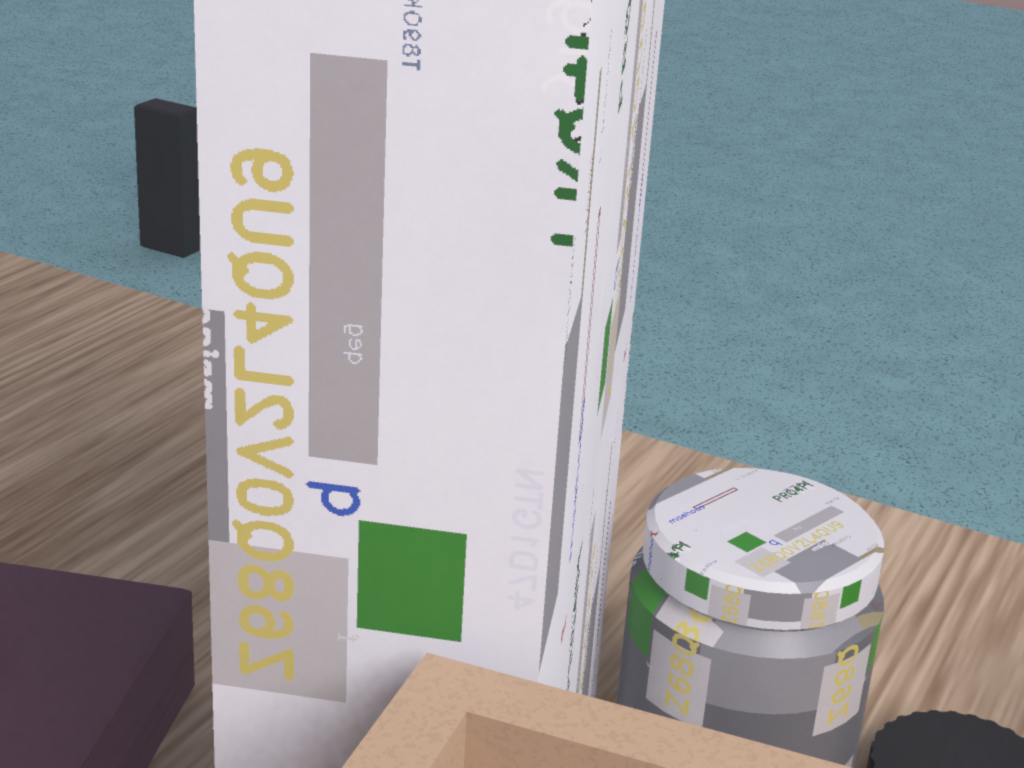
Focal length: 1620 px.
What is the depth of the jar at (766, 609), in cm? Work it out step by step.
Actual size ≈ 6.7 cm
Edge pixels: (629, 584), (879, 631)
Size in pixels = √((879 - 629)² + (631 - 584)²) = 254 px
Distance from the camera = focal length × actual size / size in pixels = 1620 × 6.7 / 254 = 42.7 cm
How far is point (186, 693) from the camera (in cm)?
51.0
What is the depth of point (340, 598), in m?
0.26
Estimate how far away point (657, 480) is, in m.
0.66
